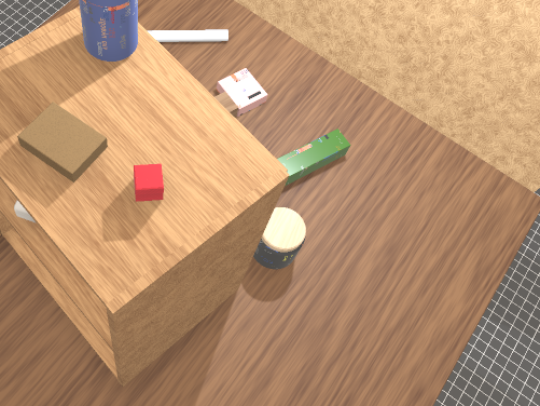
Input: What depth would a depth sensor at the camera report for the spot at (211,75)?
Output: Close to 133.7 centimetres.
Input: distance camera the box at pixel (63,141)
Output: Depth: 69.0 centimetres.
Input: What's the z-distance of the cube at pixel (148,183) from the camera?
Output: Somewhere near 67.7 centimetres.
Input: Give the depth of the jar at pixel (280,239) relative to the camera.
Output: 108.9 centimetres.
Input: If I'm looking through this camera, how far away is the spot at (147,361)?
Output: Roughly 100.3 centimetres.
